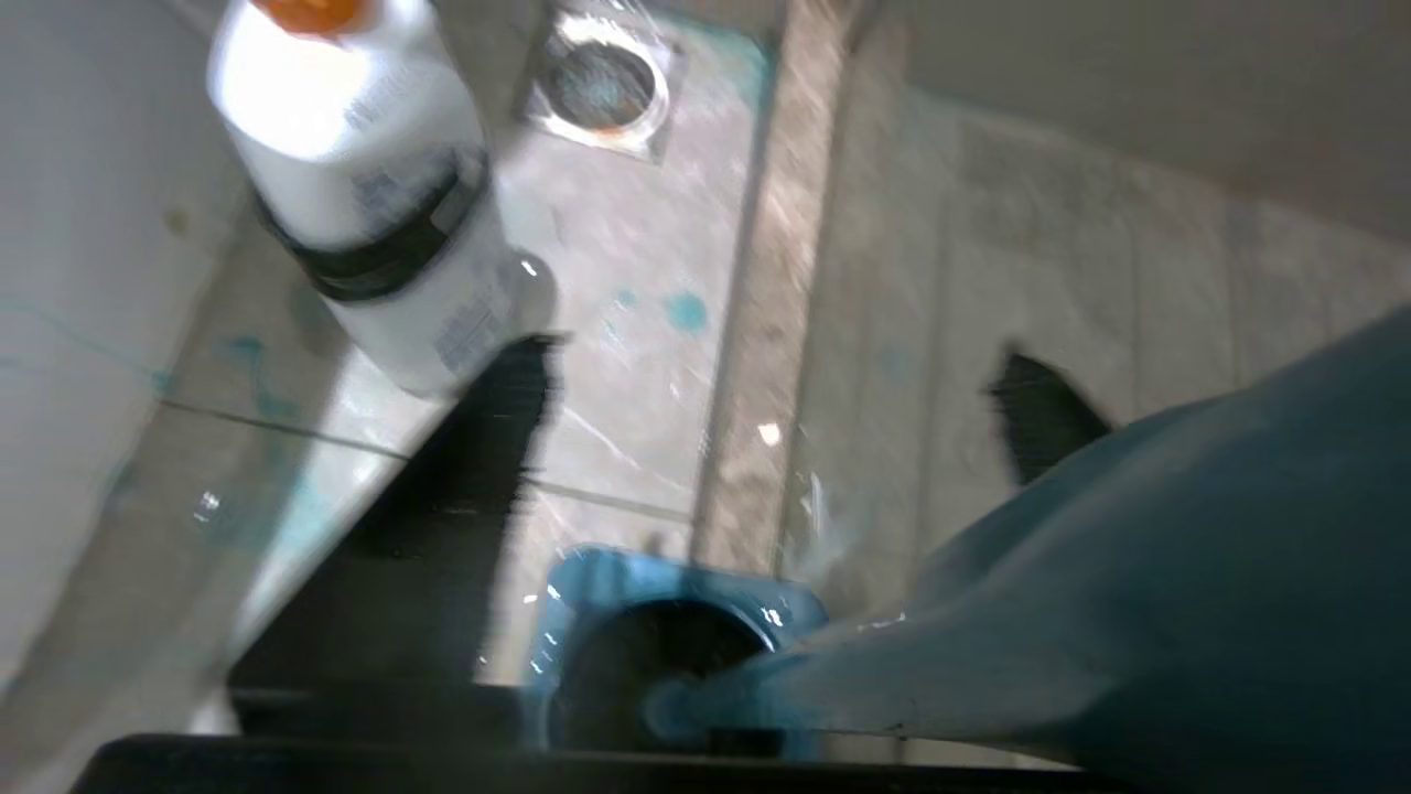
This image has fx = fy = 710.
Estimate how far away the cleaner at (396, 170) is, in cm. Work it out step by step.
Real size ~ 9.1 cm
Opposite edges: (269, 227), (485, 131)
Size in the image = sqrt((485 - 269)**2 + (227 - 131)**2) = 236 px
Depth = focal length * real size / size in the image = 710 * 9.1 / 236 = 27.4 cm
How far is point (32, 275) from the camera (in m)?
0.322
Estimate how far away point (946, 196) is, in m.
0.538
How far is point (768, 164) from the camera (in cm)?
47.2
